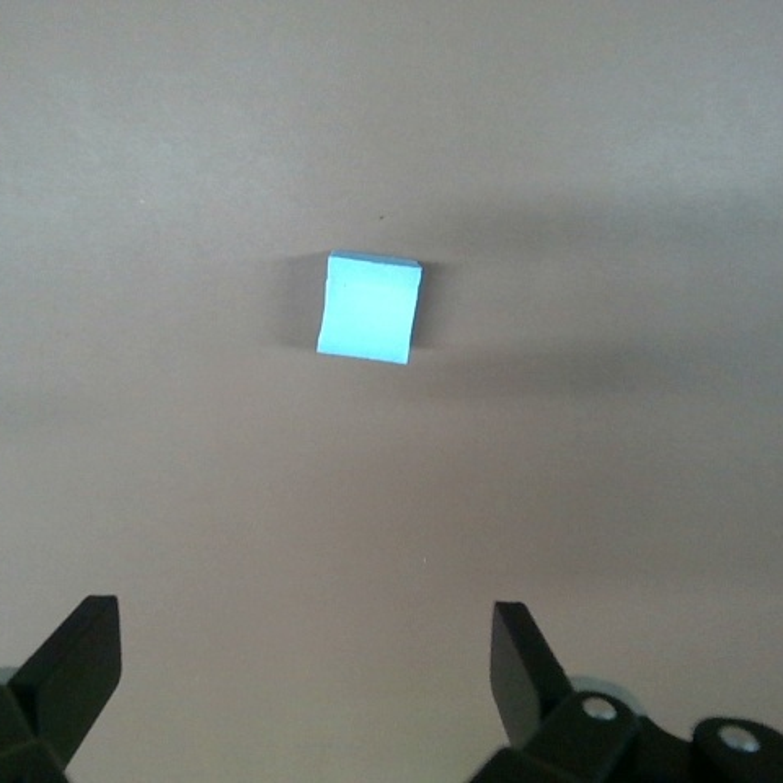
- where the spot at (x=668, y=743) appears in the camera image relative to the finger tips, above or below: below
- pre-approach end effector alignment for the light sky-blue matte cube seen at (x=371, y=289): 1.0 inches to the right / 4.3 inches up
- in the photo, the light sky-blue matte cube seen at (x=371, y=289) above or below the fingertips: above
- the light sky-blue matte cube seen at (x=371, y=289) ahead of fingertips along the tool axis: 9.5 inches
